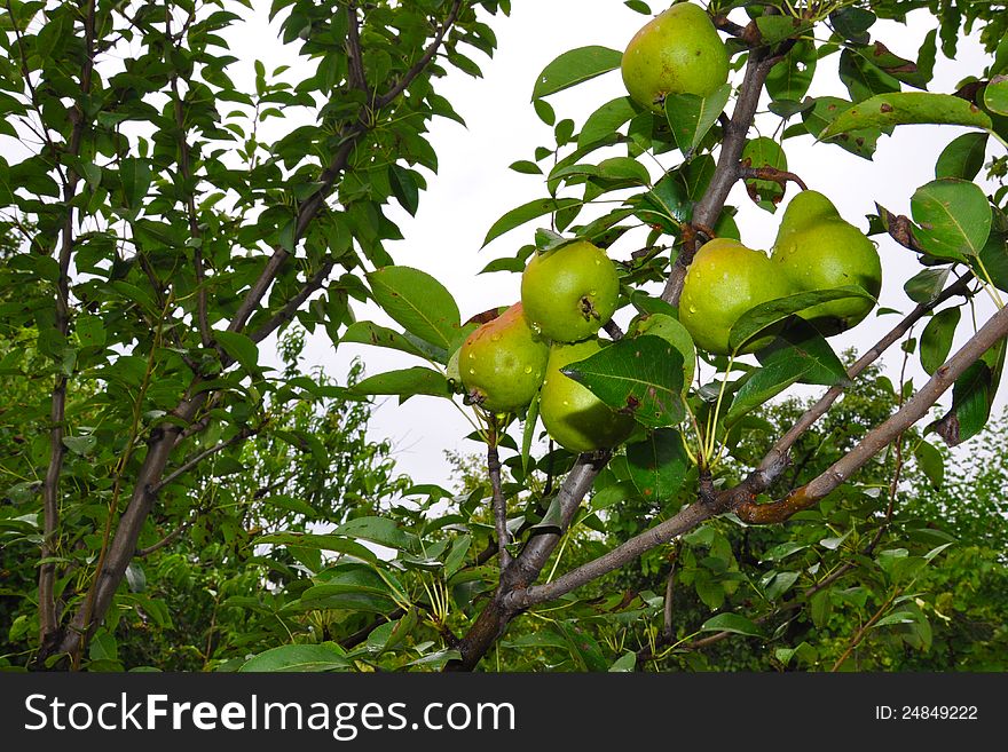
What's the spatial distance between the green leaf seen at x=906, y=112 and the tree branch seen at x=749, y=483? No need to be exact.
22 cm
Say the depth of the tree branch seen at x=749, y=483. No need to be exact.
72 cm
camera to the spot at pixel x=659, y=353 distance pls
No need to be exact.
70 cm
